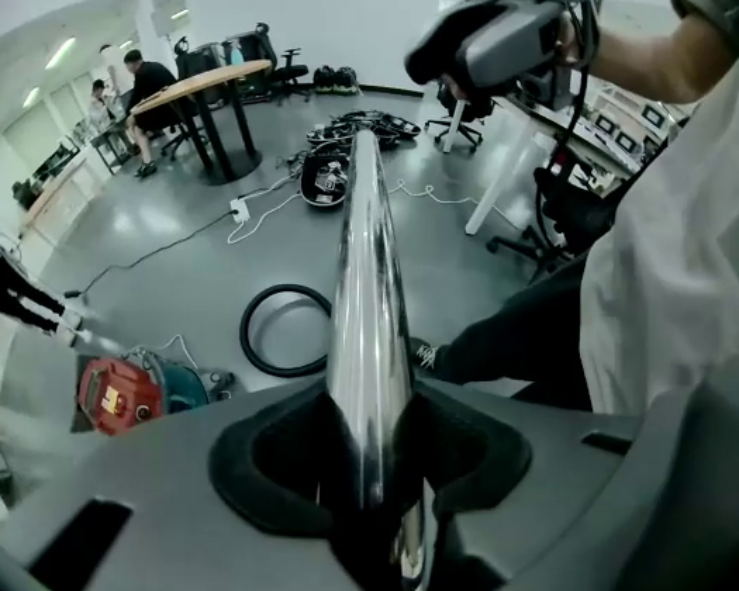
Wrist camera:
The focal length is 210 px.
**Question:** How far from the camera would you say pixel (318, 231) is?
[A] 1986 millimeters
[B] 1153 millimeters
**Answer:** B

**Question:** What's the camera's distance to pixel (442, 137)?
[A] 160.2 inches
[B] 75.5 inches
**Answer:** B

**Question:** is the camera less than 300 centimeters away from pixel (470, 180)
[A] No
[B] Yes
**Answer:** B

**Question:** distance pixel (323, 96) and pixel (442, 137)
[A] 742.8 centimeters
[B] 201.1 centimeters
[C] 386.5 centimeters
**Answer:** B

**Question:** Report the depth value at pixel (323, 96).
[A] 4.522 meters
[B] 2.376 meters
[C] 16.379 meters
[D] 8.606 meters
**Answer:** B

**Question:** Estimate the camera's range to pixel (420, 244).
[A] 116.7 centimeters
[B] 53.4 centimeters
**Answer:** A

